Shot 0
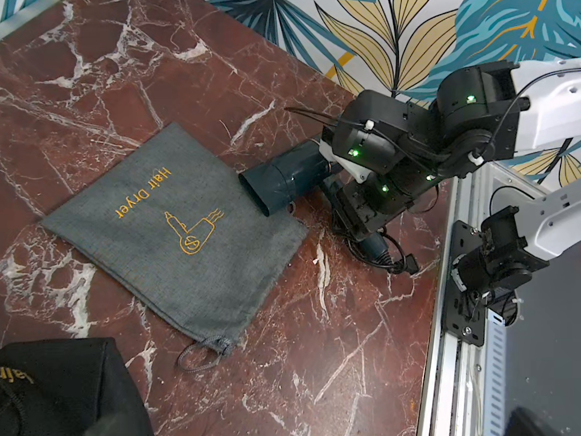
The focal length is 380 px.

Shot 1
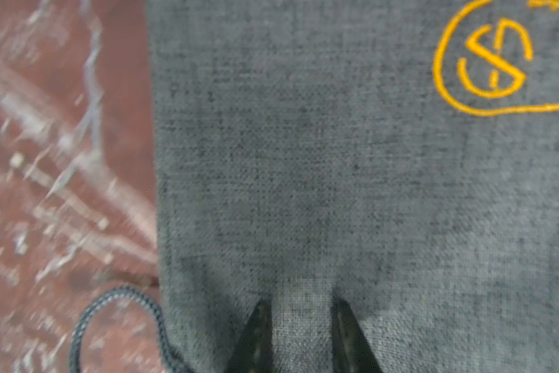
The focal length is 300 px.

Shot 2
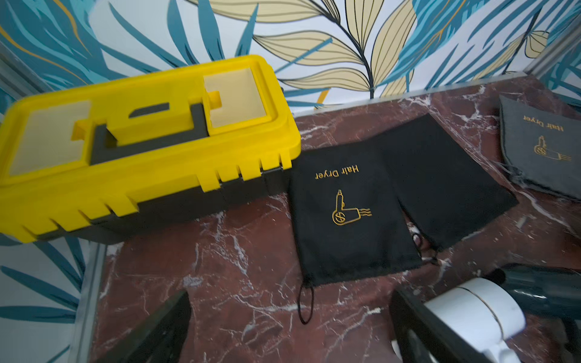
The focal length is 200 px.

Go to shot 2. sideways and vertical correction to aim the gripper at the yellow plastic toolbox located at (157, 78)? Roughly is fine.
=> 0.18 m left, 0.08 m up.
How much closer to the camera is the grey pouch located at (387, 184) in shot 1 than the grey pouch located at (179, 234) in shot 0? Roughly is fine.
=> 0.40 m.
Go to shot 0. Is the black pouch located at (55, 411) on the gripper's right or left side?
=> Left.
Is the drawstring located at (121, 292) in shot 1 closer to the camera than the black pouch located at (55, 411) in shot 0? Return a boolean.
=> True
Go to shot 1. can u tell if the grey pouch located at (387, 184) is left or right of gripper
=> Right.
